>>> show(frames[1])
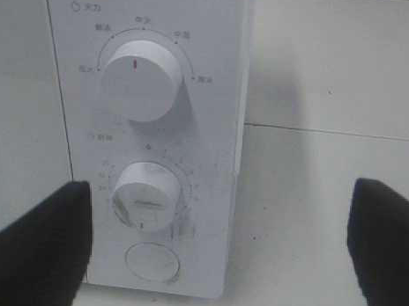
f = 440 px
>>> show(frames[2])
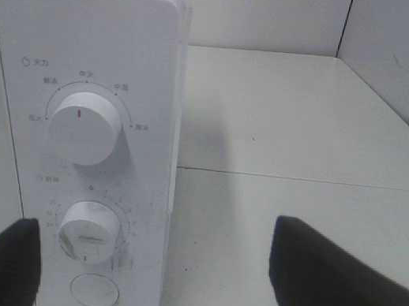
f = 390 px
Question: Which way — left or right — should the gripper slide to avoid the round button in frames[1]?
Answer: Right

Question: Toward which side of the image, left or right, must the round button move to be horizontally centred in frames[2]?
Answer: Right

